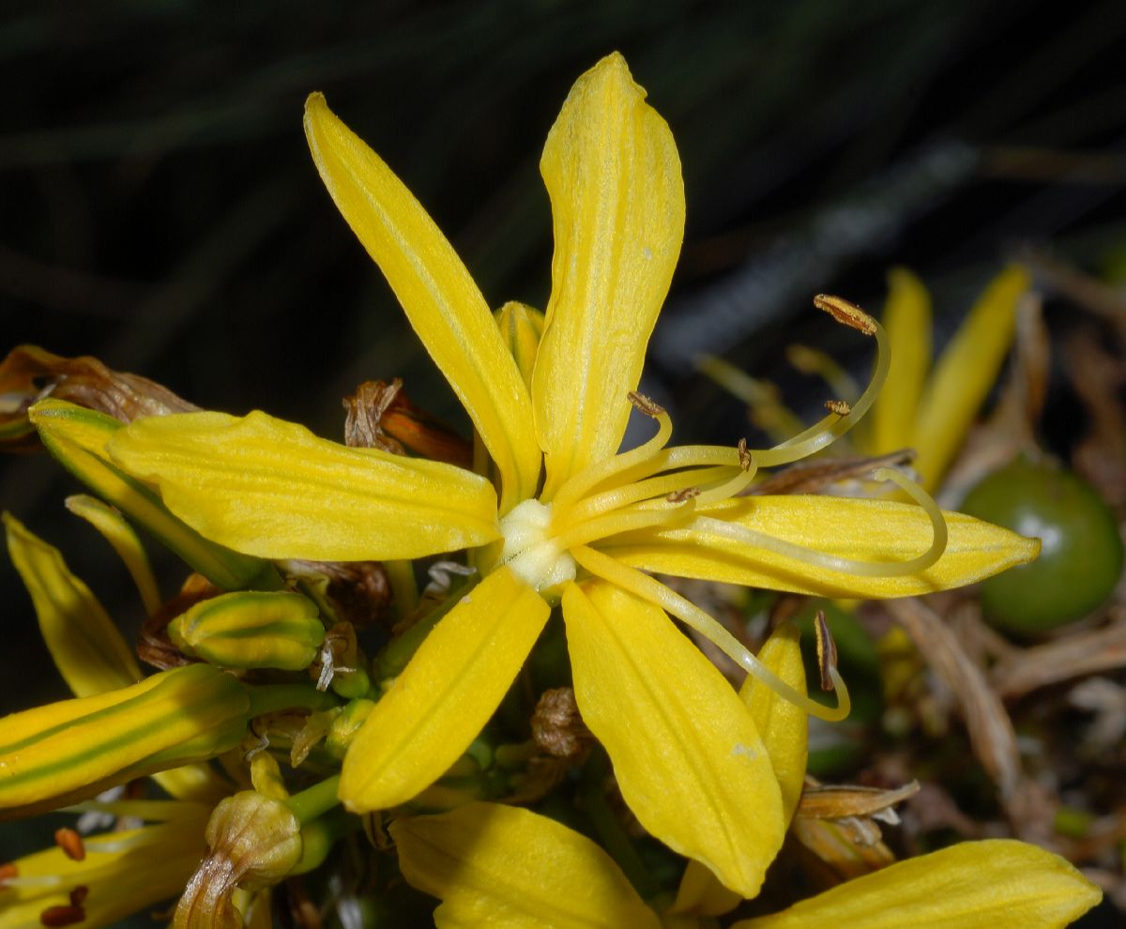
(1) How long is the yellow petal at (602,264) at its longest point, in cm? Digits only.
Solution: 2.6
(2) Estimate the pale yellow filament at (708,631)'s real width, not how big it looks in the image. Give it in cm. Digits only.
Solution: 0.1
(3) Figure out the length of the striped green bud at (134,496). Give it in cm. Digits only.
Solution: 1.6
